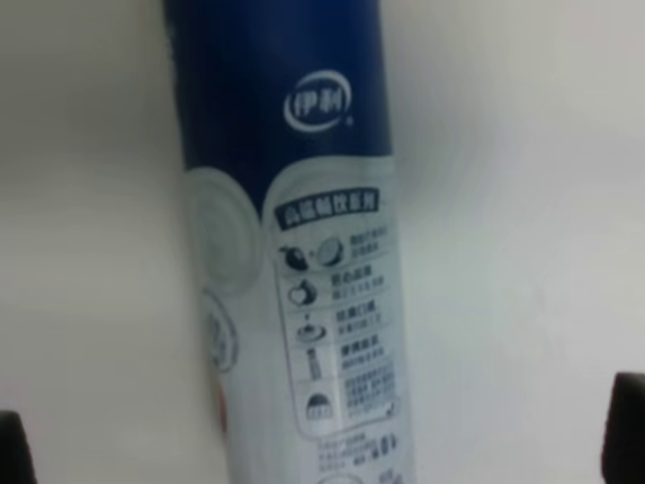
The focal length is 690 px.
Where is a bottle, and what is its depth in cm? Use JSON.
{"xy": [280, 78], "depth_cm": 12.7}
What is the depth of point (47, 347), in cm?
19.6
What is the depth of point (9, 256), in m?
0.187
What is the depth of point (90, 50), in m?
0.170
